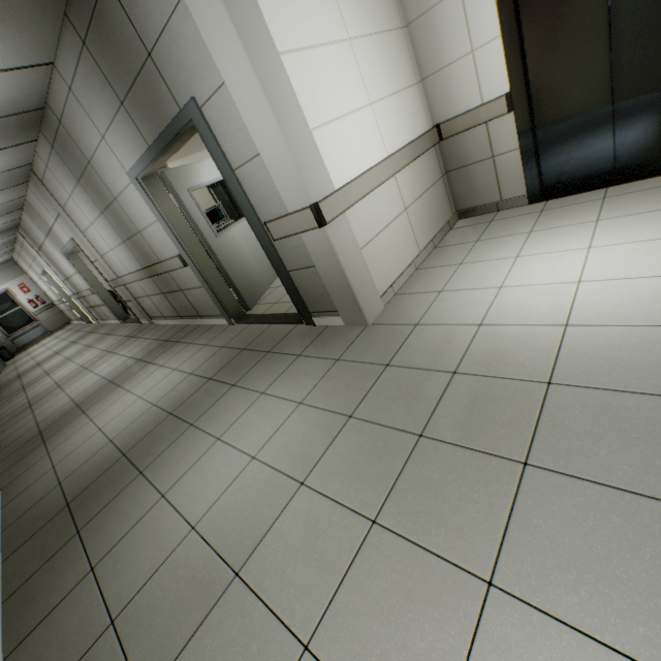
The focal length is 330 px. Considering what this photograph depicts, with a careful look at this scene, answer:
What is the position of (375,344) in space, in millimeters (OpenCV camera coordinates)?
(368, 114, 2705)

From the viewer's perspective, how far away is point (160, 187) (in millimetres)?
3943

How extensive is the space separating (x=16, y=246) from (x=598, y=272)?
16.0 metres

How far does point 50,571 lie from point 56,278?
11.6 meters

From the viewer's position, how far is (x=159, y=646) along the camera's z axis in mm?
1449

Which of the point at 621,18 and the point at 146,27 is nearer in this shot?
the point at 146,27

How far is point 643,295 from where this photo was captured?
1908 millimetres

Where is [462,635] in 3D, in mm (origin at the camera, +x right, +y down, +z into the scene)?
(424, 983, 1064)

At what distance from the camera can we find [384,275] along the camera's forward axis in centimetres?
321

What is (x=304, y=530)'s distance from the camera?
5.28 ft

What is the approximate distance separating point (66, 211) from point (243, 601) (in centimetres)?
720

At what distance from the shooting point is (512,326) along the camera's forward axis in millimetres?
2168

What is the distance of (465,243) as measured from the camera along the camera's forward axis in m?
3.61

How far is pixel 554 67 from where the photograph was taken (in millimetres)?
3047

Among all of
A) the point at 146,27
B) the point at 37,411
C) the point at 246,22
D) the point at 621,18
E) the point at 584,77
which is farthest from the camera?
the point at 37,411

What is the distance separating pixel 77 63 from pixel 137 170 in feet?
3.19

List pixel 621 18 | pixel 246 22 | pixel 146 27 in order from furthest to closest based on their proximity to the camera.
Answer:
pixel 621 18
pixel 146 27
pixel 246 22

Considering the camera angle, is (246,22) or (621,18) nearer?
(246,22)

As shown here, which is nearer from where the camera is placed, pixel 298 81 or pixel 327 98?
pixel 298 81

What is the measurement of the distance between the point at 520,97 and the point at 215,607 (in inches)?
179

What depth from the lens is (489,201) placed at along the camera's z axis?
3967mm

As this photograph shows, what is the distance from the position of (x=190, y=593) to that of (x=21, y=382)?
9621mm

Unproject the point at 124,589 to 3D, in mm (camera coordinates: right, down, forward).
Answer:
(-1107, 1391, 1776)
